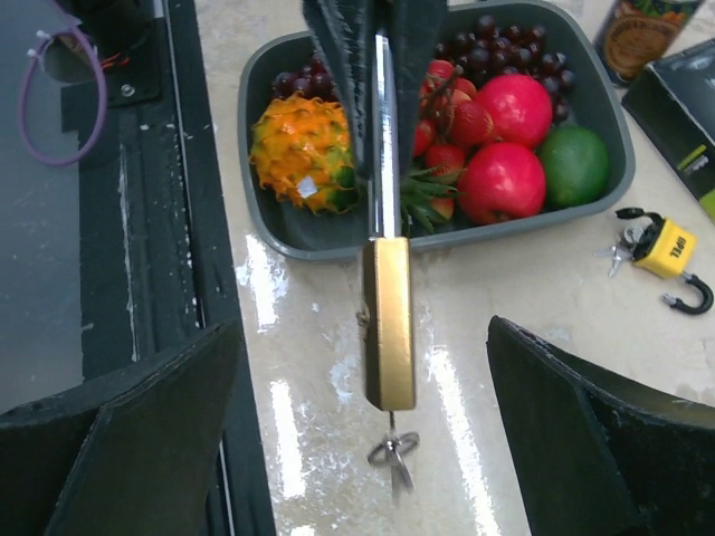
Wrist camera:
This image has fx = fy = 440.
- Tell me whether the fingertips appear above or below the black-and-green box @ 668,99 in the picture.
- In the picture, the fingertips are below the black-and-green box @ 668,99.
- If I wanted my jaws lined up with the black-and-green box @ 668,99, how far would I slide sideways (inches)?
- It's 11.6 inches to the right.
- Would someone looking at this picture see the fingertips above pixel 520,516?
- Yes.
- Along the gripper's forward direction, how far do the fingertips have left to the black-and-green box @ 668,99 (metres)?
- About 0.321 metres along the axis.
